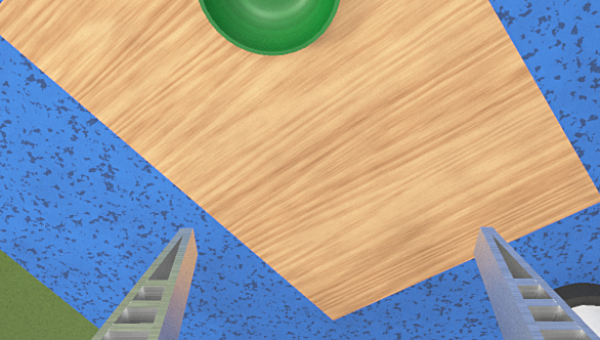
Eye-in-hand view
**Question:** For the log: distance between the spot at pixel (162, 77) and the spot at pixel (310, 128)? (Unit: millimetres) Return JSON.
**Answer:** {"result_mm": 127}

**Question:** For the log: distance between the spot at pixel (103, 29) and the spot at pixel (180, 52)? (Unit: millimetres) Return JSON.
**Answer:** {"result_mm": 59}

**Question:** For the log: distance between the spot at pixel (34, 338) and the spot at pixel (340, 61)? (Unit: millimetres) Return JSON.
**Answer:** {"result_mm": 2039}

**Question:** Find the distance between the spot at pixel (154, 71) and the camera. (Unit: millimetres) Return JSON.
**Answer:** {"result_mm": 400}

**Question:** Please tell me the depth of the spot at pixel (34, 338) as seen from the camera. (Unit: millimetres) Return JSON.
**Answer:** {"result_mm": 1955}

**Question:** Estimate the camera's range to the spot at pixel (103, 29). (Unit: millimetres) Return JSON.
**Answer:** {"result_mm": 382}

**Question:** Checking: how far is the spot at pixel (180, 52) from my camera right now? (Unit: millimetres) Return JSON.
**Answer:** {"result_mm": 389}

